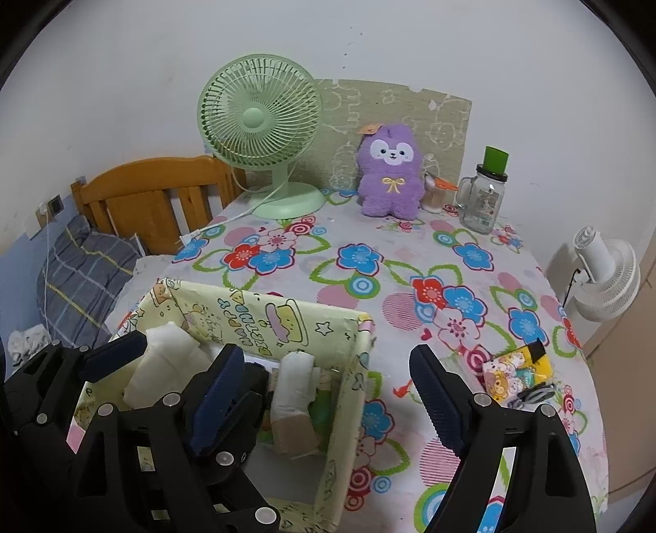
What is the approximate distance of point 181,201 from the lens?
674mm

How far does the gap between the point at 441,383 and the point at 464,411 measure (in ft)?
0.054

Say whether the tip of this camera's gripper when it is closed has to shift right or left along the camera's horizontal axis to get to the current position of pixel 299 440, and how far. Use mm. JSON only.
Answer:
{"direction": "left", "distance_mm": 20}

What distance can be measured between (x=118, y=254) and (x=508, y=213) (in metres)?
1.275

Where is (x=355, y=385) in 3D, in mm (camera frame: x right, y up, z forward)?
(17, -61, 138)

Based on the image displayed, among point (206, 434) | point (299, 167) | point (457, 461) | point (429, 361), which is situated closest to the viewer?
point (206, 434)

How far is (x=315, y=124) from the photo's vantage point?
363mm

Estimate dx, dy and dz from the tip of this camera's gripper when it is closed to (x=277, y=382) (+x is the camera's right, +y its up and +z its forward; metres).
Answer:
(-0.040, -0.046, 0.063)

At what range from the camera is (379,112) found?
1.568 ft

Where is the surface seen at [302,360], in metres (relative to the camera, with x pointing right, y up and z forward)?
(-0.019, -0.065, 0.200)

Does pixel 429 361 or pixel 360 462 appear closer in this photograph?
pixel 429 361

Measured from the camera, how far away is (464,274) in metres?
0.365

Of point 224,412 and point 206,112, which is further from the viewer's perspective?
point 206,112

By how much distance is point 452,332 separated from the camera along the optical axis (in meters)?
0.283

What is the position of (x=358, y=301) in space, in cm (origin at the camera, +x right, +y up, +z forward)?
(4.3, -2.6, 32.5)

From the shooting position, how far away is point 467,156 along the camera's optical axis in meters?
0.497

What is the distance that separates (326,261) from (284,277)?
7.1 centimetres

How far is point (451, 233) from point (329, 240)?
9.89 inches

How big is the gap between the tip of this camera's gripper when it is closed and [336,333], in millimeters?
65

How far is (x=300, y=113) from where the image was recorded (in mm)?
338

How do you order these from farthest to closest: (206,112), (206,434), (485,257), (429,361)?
1. (485,257)
2. (206,112)
3. (429,361)
4. (206,434)

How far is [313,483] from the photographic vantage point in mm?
158

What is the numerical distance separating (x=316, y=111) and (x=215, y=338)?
36.7 cm

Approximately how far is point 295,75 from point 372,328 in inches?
14.99

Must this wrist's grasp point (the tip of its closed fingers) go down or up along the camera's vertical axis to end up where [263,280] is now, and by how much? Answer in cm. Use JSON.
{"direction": "up", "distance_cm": 3.8}

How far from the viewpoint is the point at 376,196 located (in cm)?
47.6

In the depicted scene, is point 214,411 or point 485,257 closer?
point 214,411
